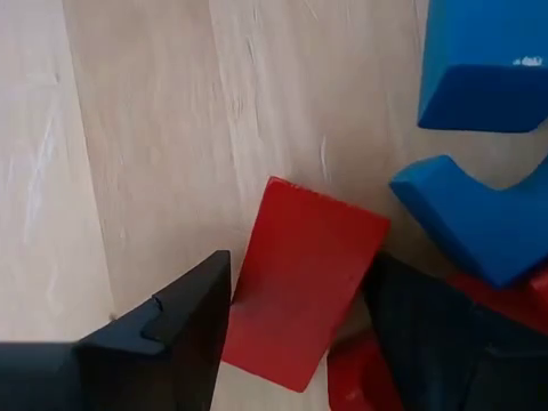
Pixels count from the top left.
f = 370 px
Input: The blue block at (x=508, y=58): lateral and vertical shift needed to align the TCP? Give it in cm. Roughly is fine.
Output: right 4 cm, up 6 cm
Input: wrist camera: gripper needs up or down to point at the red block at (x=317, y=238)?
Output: up
